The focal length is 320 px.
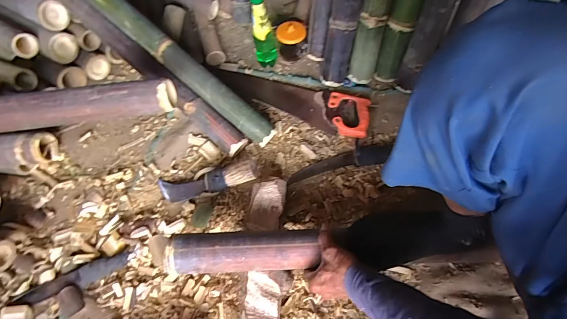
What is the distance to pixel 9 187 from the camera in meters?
0.757

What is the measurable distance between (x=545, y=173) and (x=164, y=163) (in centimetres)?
72.1

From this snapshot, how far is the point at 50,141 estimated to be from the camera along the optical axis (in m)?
0.695

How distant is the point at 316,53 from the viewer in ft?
2.881

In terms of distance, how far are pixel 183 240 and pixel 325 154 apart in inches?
14.92

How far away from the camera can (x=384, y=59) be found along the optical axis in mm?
802

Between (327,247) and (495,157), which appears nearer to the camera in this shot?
(495,157)

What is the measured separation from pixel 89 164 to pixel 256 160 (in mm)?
419

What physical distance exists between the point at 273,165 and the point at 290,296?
291 mm

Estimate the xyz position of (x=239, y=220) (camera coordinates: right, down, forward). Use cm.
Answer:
(-9.6, 13.3, 70.6)

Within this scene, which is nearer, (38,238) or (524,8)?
(524,8)

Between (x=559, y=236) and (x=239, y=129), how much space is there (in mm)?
602

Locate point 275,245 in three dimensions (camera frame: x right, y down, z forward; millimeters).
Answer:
(-15, 151, 567)

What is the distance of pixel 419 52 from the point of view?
29.59 inches

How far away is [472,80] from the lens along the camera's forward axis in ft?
0.701

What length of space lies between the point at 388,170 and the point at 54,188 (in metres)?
0.758

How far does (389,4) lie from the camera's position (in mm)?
726

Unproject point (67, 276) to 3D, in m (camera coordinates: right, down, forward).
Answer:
(-0.438, 0.236, 0.650)

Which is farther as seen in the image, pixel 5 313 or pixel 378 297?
pixel 5 313

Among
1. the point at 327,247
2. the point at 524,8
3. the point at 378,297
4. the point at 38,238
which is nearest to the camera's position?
the point at 524,8

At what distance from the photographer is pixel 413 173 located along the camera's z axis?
0.383m

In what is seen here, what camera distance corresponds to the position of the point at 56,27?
0.805m

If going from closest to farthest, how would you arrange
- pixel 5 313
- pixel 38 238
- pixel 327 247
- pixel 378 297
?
pixel 378 297 < pixel 327 247 < pixel 5 313 < pixel 38 238
